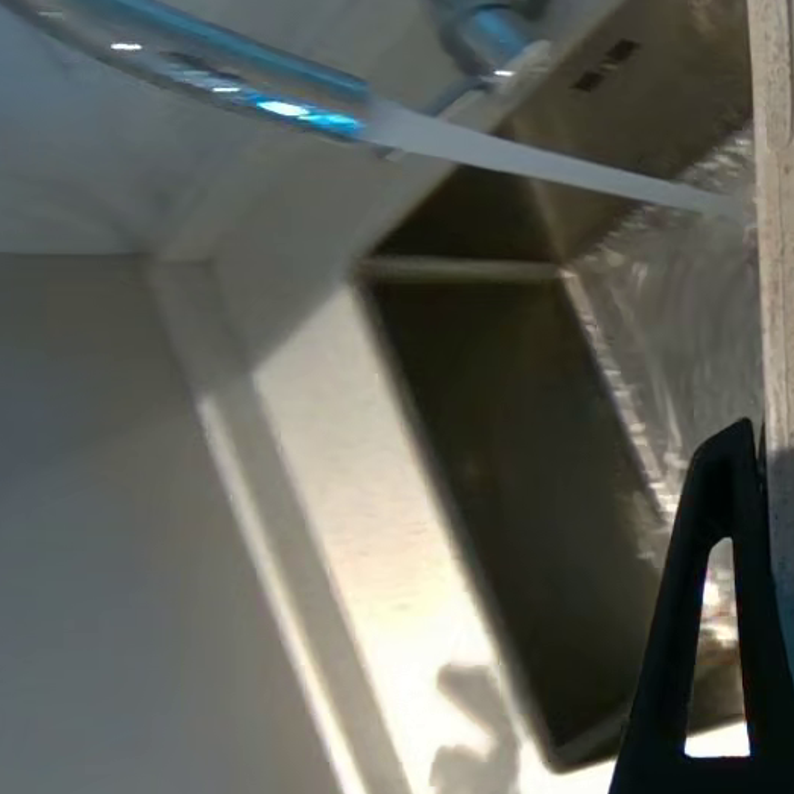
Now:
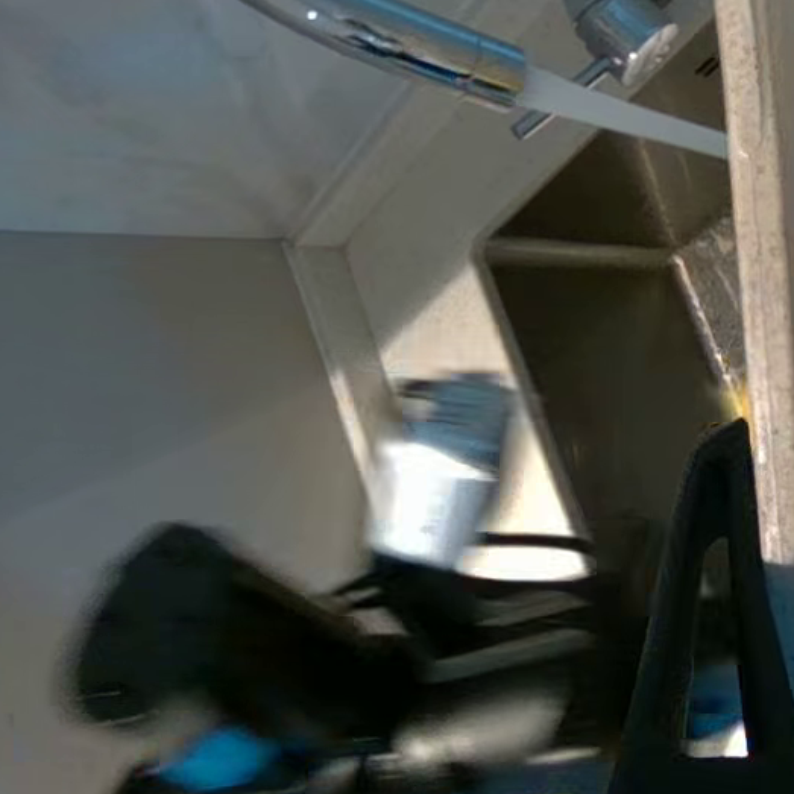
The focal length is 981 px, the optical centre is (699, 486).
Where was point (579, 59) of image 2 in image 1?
[443, 78]
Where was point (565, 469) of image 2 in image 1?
[454, 491]
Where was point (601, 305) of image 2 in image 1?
[489, 322]
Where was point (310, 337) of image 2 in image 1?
[174, 360]
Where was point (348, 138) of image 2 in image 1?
[207, 151]
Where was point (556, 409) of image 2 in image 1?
[444, 428]
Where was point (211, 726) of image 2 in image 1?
moved
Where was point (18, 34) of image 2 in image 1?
out of view
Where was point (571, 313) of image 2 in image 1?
[457, 329]
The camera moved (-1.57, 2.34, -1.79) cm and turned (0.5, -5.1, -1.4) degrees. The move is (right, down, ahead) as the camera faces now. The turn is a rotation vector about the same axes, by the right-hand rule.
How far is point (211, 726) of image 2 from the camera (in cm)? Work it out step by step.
Same point in image 1: it moved, so can't triangulate
Depth by eye ≈ 26.6 cm
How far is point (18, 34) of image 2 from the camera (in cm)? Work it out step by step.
Same point in image 1: out of view, so can't triangulate
Depth by eye ≈ 55.2 cm
